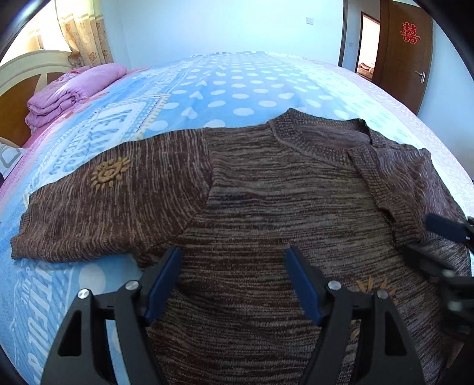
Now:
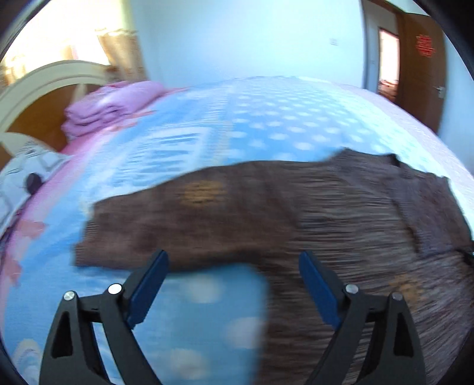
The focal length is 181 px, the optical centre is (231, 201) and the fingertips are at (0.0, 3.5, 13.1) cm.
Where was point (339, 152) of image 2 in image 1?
[284, 114]
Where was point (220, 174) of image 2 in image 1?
[134, 149]
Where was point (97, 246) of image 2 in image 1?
[26, 238]
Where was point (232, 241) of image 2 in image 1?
[122, 225]
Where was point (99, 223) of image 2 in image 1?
[30, 214]
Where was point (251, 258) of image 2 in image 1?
[135, 248]
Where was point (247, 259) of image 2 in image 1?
[131, 249]
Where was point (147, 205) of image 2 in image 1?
[65, 191]
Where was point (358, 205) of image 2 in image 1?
[303, 177]
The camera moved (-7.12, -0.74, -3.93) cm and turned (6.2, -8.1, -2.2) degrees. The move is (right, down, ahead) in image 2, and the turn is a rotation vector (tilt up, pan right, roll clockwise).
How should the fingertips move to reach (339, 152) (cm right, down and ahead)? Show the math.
In image 1: (284, 114)
Lens distortion: too large to triangulate
Estimated depth ≈ 25.2 cm
Right of the camera ≈ 17.8 cm
Down from the camera ≈ -8.2 cm
From the fingertips = (right, down, depth) − fingertips = (17.8, -8.2, 25.2) − (0.0, 3.5, 13.1) = (17.8, -11.7, 12.1) cm
Would closing now pinch that exact spot? no
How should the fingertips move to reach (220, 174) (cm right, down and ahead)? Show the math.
In image 1: (134, 149)
Lens distortion: too large to triangulate
Estimated depth ≈ 25.4 cm
Right of the camera = (x − centre x) × depth ÷ focal length = (220 − 231) × 25.4 ÷ 181 = -1.5 cm
Down from the camera = (y − centre y) × depth ÷ focal length = (174 − 201) × 25.4 ÷ 181 = -3.8 cm
From the fingertips = (right, down, depth) − fingertips = (-1.5, -3.8, 25.4) − (0.0, 3.5, 13.1) = (-1.5, -7.3, 12.3) cm
Would closing now pinch that exact spot? no
